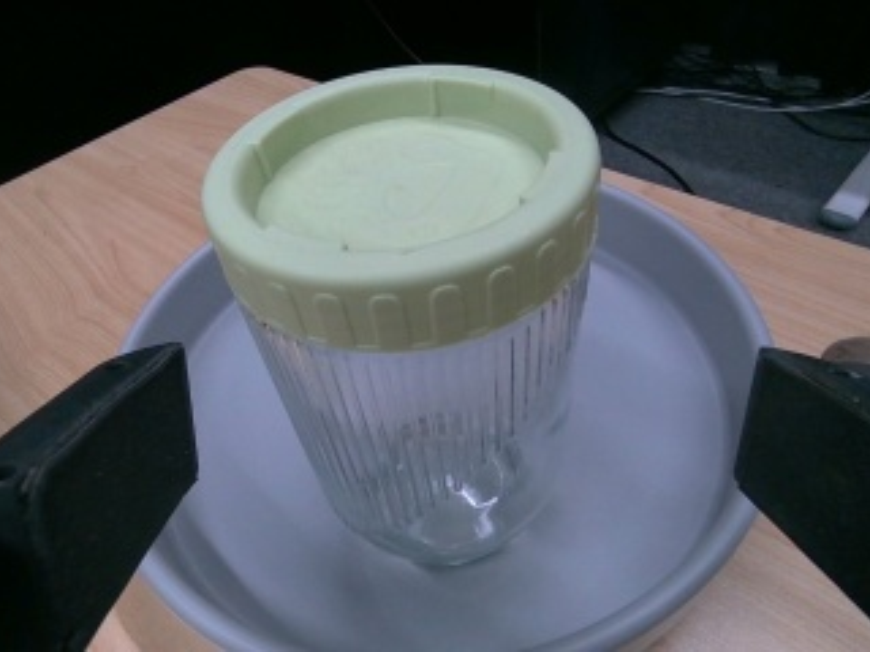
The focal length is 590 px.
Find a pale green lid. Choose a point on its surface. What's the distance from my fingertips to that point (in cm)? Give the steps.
Where the fingertips would meet: pixel (458, 360), depth: about 11.2 cm
Pale green lid: pixel (398, 194), depth: about 12.2 cm
Forward = object depth - fingertip depth = 12.2 - 11.2 = 1.0 cm
Right of the fingertips: about -1.2 cm
Down from the fingertips: about -3.4 cm
Total distance = sqrt(forward^2 + right^2 + down^2) = sqrt(1.0^2 + (-1.2)^2 + (-3.4)^2) = 3.7 cm
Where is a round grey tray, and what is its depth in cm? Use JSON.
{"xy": [259, 566], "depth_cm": 20.5}
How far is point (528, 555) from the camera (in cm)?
19.9
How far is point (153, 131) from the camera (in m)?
0.493
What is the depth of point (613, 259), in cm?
28.4
